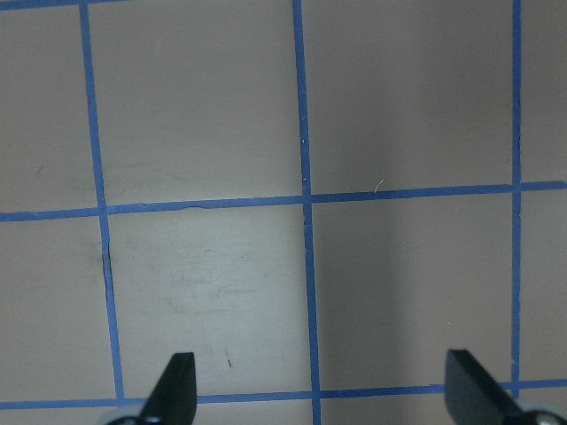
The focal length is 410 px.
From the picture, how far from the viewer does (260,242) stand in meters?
0.483

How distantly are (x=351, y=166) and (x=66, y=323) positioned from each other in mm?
393

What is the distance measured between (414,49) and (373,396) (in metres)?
0.411

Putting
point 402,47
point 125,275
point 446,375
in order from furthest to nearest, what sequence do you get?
1. point 125,275
2. point 402,47
3. point 446,375

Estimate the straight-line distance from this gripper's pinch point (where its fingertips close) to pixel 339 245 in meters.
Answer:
0.326

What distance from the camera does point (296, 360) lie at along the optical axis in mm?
496

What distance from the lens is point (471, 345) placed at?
489mm

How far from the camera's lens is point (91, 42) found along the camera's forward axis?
18.33 inches

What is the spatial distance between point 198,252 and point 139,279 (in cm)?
7.9

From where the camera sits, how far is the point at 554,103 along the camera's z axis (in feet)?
1.512

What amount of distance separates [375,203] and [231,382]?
0.914ft

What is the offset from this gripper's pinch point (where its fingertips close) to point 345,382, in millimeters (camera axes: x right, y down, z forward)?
(59, 150, 337)

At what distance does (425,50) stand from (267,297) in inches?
13.24

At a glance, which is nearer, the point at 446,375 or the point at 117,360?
the point at 446,375

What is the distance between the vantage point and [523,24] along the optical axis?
454 millimetres

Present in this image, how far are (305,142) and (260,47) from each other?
118mm

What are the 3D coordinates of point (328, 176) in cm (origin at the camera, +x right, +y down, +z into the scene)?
(4.7, -4.1, 47.4)

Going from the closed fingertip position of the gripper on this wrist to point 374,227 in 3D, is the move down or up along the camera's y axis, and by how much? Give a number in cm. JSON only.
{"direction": "up", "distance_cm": 4.0}

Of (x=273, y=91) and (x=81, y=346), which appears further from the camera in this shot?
(x=81, y=346)

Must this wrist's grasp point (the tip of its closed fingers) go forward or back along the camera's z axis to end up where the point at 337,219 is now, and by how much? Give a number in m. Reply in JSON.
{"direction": "forward", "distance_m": 0.318}

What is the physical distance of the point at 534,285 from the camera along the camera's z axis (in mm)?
481

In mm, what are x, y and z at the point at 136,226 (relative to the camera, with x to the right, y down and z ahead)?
(-178, 17, 485)

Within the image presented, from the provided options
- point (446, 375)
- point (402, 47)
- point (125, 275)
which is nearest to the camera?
point (446, 375)

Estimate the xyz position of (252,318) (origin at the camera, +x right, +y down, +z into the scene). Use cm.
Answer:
(-4.2, 12.8, 49.2)

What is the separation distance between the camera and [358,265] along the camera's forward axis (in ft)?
1.585

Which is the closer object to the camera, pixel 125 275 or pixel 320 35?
pixel 320 35

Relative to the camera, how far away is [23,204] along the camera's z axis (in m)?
0.485
